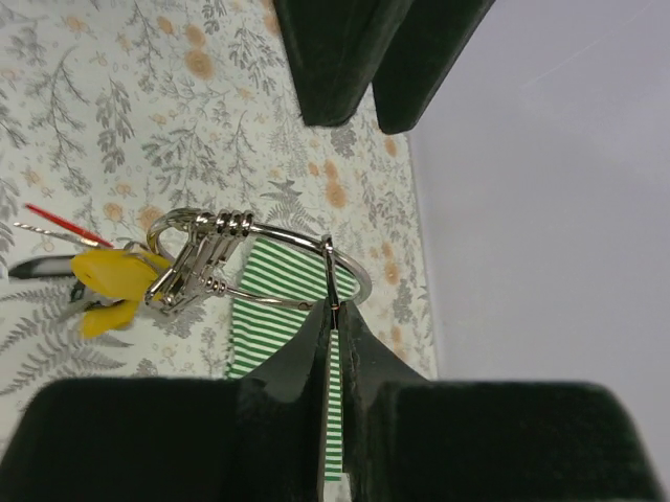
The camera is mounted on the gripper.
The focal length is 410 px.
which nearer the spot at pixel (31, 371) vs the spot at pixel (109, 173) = The spot at pixel (31, 371).
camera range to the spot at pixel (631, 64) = 61.8 cm.
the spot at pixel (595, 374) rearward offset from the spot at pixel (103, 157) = 20.4 cm.
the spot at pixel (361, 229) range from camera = 68.3 cm.
